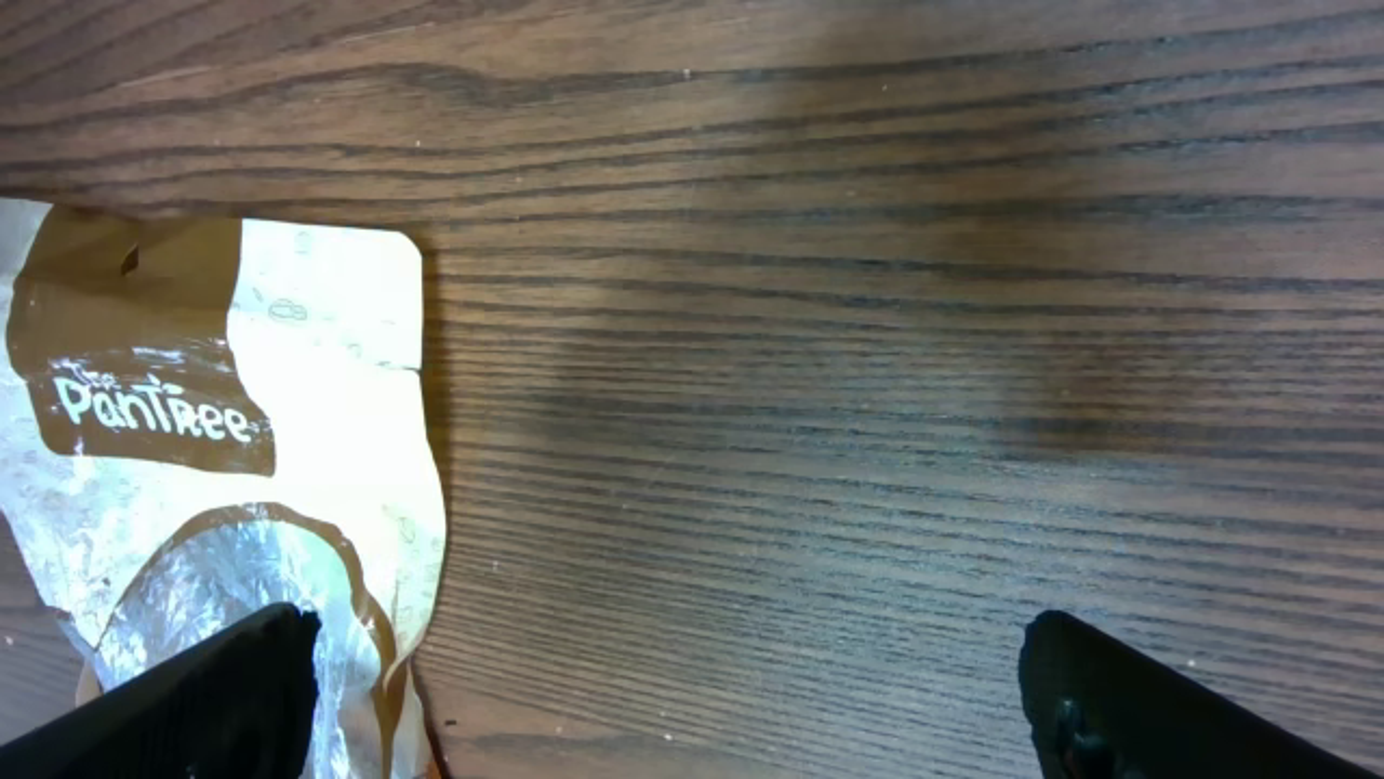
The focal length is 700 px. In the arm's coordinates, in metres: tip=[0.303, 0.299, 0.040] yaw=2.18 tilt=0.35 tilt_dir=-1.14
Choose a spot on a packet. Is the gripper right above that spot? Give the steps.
Packet: pixel (223, 490)
Going straight down, the gripper lands at: (767, 485)
Offset right in the picture: about -0.137 m
Offset up in the picture: about -0.022 m
Picture right, in the arm's axes = (cos(yaw), sin(yaw)) = (cos(2.18), sin(2.18)) = (-0.572, 0.820)
Picture up, in the arm's axes = (-sin(yaw), cos(yaw)) = (-0.820, -0.572)
Move = offset right * picture right + offset up * picture up = -0.137 * (-0.572, 0.820) + (-0.022) * (-0.820, -0.572) = (0.096, -0.100) m
Target = tip + move = (0.303, 0.299) + (0.096, -0.100) = (0.399, 0.199) m
Distance to move = sqrt(0.096^2 + (-0.100)^2) = 0.139 m
Lined up (within 0.02 m)? 0.139 >= 0.02, so no
